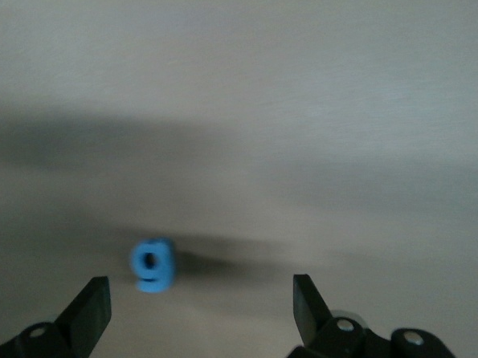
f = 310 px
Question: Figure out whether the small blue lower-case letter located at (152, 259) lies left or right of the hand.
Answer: Left

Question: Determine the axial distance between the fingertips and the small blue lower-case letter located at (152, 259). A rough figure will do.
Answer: Roughly 4 centimeters

